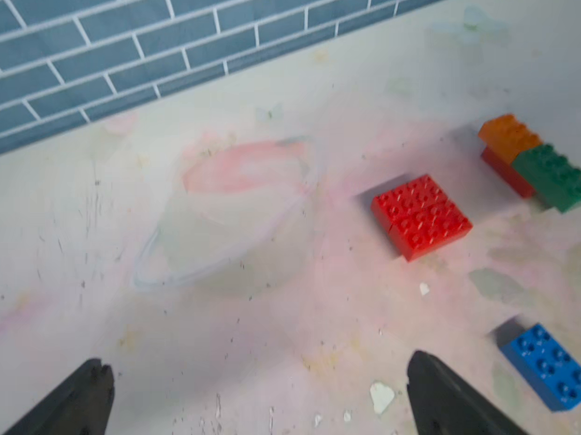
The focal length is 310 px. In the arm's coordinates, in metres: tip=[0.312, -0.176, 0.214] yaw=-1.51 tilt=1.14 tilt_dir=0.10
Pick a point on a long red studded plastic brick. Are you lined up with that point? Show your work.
Long red studded plastic brick: pixel (420, 218)
Going straight down, the gripper lands at: (281, 415)
Gap right in the image ~ 0.140 m
Gap up in the image ~ 0.140 m
Image right, in the arm's axes = (cos(yaw), sin(yaw)) = (cos(-1.51), sin(-1.51)) = (0.061, -0.998)
Image up, in the arm's axes = (-sin(yaw), cos(yaw)) = (0.998, 0.061)
Move = gap right * image right + gap up * image up = 0.140 * (0.061, -0.998) + 0.140 * (0.998, 0.061) = (0.148, -0.131) m
Target = tip + move = (0.312, -0.176) + (0.148, -0.131) = (0.460, -0.307) m
Length of the move = sqrt(0.148**2 + (-0.131)**2) = 0.198 m
Lined up (within 0.02 m)? 0.198 >= 0.02, so no
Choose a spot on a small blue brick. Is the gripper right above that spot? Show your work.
Small blue brick: pixel (560, 382)
Going straight down, the gripper lands at: (281, 415)
Gap right in the image ~ 0.205 m
Gap up in the image ~ 0.016 m
Image right, in the arm's axes = (cos(yaw), sin(yaw)) = (cos(-1.51), sin(-1.51)) = (0.061, -0.998)
Image up, in the arm's axes = (-sin(yaw), cos(yaw)) = (0.998, 0.061)
Move = gap right * image right + gap up * image up = 0.205 * (0.061, -0.998) + 0.016 * (0.998, 0.061) = (0.028, -0.204) m
Target = tip + move = (0.312, -0.176) + (0.028, -0.204) = (0.340, -0.380) m
Length of the move = sqrt(0.028**2 + (-0.204)**2) = 0.206 m
Lined up (within 0.02 m)? 0.206 >= 0.02, so no
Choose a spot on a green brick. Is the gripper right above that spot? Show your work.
Green brick: pixel (557, 179)
Going straight down, the gripper lands at: (281, 415)
Gap right in the image ~ 0.268 m
Gap up in the image ~ 0.164 m
Image right, in the arm's axes = (cos(yaw), sin(yaw)) = (cos(-1.51), sin(-1.51)) = (0.061, -0.998)
Image up, in the arm's axes = (-sin(yaw), cos(yaw)) = (0.998, 0.061)
Move = gap right * image right + gap up * image up = 0.268 * (0.061, -0.998) + 0.164 * (0.998, 0.061) = (0.180, -0.257) m
Target = tip + move = (0.312, -0.176) + (0.180, -0.257) = (0.492, -0.433) m
Length of the move = sqrt(0.180**2 + (-0.257)**2) = 0.314 m
Lined up (within 0.02 m)? 0.314 >= 0.02, so no
